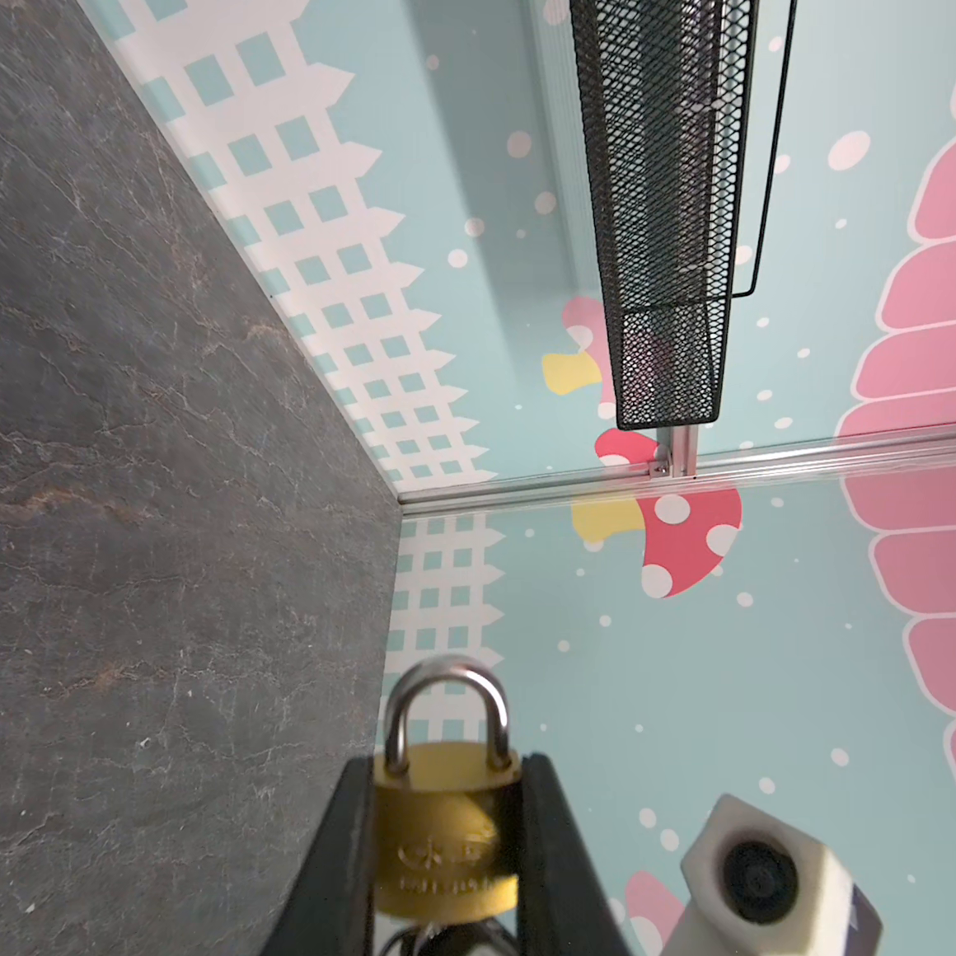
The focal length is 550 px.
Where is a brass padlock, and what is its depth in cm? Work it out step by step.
Position in the image: (447, 791)
Opposite edges: (375, 790), (519, 789)
Apparent span = sqrt((519 - 375)**2 + (790 - 789)**2) = 144 px
True span ~ 2.1 cm
Depth = focal length * true span / apparent span = 550 * 2.1 / 144 = 8.0 cm
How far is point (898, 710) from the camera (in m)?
0.598
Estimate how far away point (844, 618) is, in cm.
65.8
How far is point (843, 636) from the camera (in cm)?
64.9
